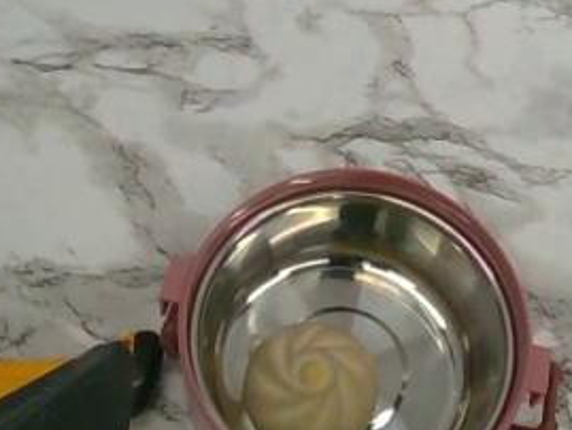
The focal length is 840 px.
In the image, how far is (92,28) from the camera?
0.479 metres

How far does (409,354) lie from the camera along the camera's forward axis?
396 mm

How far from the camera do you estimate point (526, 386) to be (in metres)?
0.324

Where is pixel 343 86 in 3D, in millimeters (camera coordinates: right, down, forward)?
(33, -72, 473)

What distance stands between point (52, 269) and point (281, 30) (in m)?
0.187

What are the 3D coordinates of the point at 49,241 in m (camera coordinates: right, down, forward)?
(-0.112, 0.013, 0.417)

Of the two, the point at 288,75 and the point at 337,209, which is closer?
the point at 337,209

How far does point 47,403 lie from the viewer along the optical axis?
0.118 m

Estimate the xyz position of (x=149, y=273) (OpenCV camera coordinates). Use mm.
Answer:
(-65, 29, 413)

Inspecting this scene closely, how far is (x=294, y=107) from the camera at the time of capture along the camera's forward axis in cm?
46.3

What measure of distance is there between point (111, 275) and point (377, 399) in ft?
0.459

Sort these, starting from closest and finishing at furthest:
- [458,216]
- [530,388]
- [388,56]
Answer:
[530,388] < [458,216] < [388,56]

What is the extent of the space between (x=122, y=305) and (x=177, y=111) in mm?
113

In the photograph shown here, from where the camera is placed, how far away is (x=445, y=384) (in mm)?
390

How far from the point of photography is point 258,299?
39.5cm

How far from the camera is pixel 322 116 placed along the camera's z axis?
46.2cm

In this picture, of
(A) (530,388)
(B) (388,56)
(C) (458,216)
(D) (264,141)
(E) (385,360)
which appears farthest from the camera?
(B) (388,56)

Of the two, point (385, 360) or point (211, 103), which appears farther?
point (211, 103)

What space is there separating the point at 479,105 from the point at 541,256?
98mm

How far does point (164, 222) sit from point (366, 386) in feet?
0.448

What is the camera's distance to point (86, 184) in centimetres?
43.4

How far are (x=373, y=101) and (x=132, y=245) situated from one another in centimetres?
15.5
